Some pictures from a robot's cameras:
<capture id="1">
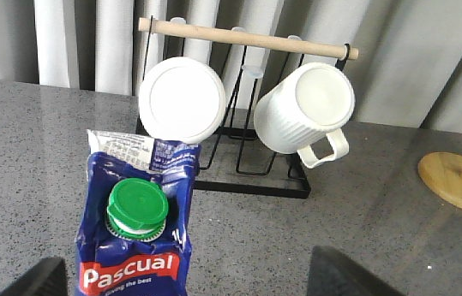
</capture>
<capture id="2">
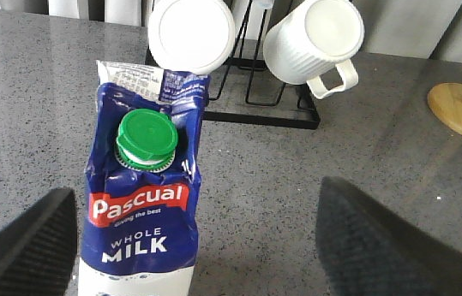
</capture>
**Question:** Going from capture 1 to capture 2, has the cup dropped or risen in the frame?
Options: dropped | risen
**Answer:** risen

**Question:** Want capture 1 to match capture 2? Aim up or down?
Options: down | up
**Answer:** down

